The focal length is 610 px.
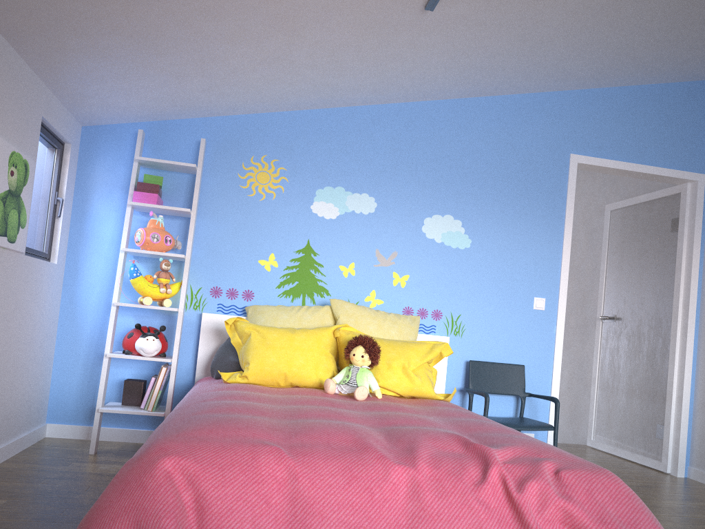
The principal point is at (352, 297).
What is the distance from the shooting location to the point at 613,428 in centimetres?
488

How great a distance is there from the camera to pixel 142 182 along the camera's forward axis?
3.48m

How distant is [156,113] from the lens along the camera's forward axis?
11.8 ft

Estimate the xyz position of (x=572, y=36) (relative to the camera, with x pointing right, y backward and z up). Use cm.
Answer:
(117, -324, 139)

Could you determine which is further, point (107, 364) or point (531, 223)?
point (531, 223)

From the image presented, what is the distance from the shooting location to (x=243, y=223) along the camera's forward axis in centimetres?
378

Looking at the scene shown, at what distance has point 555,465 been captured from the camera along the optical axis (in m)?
1.92

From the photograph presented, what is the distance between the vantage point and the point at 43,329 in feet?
10.9

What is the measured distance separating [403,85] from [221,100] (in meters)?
1.08

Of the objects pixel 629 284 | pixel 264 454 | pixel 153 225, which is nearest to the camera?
pixel 264 454

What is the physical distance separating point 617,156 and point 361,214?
6.11 ft

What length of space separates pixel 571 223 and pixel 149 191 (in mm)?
2725

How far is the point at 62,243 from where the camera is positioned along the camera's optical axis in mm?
3520

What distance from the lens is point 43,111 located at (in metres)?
3.01

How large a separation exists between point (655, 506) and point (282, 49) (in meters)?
3.08

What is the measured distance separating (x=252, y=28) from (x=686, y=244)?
3.37 metres

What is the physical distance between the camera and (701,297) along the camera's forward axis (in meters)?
4.28

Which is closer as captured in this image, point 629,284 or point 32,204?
point 32,204

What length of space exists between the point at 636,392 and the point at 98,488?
3849 millimetres

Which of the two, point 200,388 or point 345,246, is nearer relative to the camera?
point 200,388

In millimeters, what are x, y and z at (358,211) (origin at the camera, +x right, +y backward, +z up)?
(37, -3902, 552)

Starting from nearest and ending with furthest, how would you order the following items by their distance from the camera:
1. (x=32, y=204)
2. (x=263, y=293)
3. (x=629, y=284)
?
(x=32, y=204)
(x=263, y=293)
(x=629, y=284)

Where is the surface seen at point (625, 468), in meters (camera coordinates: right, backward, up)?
(1.95, -4.35, -1.21)
